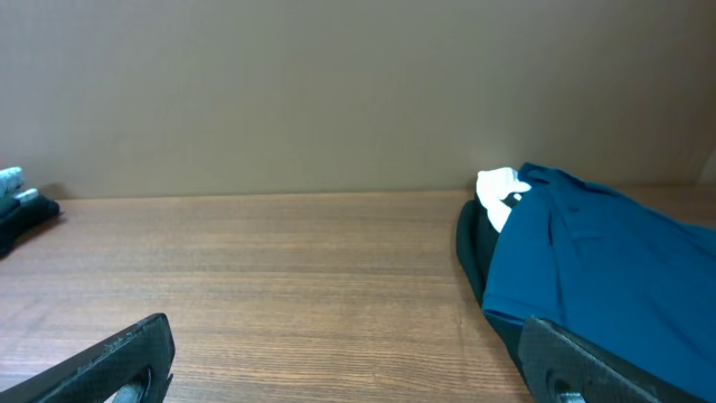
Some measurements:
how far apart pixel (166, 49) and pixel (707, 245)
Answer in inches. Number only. 28.8
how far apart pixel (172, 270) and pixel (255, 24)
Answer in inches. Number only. 14.1
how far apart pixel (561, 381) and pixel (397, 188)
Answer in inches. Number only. 21.9
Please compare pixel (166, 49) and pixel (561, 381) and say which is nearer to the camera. pixel (561, 381)
